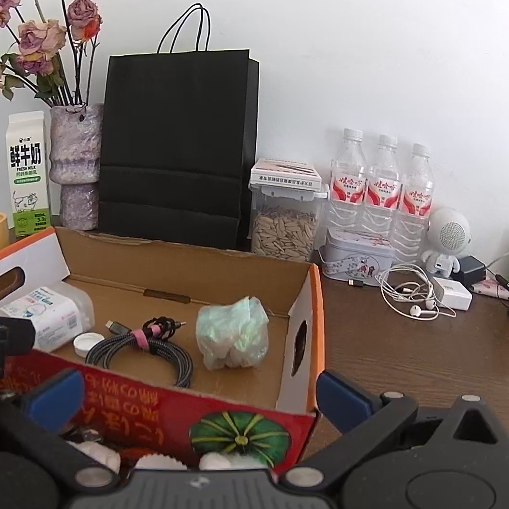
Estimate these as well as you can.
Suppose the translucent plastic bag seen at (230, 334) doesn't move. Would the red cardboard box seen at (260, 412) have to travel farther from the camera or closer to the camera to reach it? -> farther
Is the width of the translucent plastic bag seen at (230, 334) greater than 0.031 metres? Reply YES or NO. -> YES
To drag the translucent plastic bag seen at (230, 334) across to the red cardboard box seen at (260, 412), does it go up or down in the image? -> down
